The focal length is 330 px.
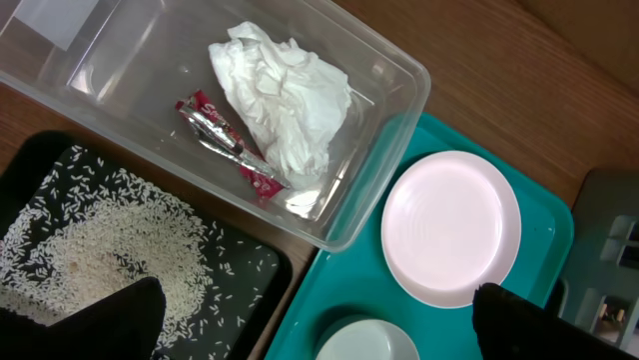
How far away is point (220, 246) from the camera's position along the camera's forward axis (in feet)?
1.14

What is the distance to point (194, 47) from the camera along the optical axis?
34.1 centimetres

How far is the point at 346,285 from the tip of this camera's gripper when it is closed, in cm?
29.6

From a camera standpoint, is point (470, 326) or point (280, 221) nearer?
point (280, 221)

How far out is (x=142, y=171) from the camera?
332mm

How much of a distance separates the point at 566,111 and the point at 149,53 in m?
0.53

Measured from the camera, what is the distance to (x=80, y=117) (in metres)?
0.24

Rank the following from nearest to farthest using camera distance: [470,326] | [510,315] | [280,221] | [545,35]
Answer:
[510,315]
[280,221]
[470,326]
[545,35]

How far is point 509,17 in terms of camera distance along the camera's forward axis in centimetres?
42.8

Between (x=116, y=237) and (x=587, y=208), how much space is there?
573mm

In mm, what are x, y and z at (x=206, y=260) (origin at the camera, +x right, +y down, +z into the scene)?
(-122, 84, 344)

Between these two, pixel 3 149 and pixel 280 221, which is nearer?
pixel 280 221

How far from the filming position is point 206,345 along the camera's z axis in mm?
343

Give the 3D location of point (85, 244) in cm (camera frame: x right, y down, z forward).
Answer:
(-23.5, 6.3, 32.0)

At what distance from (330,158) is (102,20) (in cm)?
26.7

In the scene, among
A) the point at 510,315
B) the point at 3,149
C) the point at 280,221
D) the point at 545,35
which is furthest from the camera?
the point at 545,35

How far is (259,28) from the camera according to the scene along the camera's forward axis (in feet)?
1.04

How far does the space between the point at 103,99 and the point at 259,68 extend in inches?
6.33

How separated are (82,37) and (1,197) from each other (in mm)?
169

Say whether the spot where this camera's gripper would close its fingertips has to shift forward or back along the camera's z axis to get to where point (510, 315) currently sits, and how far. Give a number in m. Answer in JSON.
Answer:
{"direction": "back", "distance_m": 0.017}

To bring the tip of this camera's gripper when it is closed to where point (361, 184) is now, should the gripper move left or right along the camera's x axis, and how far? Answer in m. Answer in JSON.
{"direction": "right", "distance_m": 0.046}

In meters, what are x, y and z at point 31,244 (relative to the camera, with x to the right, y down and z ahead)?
(-0.281, 0.061, 0.311)

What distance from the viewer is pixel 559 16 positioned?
0.42 m

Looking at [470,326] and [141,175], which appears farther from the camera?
[470,326]

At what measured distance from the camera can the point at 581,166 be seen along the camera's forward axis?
451 mm

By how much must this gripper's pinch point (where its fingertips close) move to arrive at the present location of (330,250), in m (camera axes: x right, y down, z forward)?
(0.009, 0.023, 0.172)

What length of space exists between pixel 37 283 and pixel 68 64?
8.40 inches
